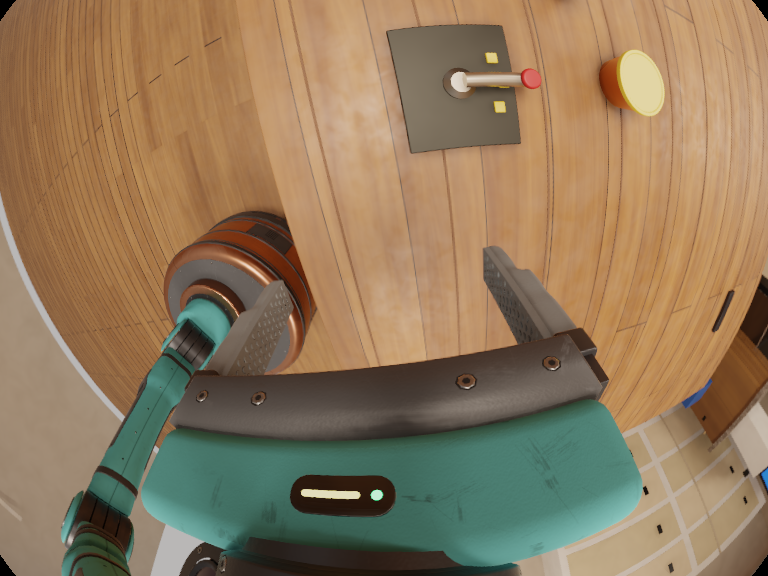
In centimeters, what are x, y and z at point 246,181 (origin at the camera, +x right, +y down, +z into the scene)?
(-58.7, -45.4, 104.6)

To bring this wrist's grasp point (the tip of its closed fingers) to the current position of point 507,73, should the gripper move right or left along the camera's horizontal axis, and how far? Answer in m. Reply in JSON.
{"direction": "right", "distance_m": 0.151}

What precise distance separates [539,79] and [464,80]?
9.6cm

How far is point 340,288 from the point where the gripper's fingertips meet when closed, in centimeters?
32.4

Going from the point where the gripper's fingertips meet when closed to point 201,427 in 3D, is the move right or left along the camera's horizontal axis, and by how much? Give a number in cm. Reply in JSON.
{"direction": "left", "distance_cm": 4.6}

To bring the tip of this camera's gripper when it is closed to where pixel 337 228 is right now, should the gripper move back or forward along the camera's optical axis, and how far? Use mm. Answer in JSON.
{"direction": "forward", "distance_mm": 261}

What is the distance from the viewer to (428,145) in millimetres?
338

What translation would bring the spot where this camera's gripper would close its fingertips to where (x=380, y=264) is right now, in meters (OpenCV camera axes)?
(-0.004, -0.032, 0.292)

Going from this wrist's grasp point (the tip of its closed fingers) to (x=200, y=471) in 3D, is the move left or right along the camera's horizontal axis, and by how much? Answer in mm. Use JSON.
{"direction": "left", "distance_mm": 39}

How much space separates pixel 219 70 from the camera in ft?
2.554

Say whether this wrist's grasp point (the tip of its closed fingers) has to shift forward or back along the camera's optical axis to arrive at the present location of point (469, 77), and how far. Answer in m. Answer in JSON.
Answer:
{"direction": "forward", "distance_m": 0.103}

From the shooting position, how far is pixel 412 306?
0.485m

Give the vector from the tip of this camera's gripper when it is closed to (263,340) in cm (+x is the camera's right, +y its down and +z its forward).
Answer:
(-5.5, 2.9, -3.1)

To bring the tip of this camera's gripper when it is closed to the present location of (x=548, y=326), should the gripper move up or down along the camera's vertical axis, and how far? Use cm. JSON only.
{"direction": "down", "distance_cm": 1.8}

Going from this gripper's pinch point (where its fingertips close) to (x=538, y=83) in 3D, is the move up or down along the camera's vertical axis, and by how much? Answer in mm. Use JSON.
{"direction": "up", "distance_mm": 244}

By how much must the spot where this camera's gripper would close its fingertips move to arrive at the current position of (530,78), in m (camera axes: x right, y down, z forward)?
(0.178, -0.248, 0.089)

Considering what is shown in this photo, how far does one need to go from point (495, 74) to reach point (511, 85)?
26 millimetres

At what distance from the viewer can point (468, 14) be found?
241 millimetres

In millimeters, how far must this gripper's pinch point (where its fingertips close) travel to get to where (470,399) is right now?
105

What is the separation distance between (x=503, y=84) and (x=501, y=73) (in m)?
0.015
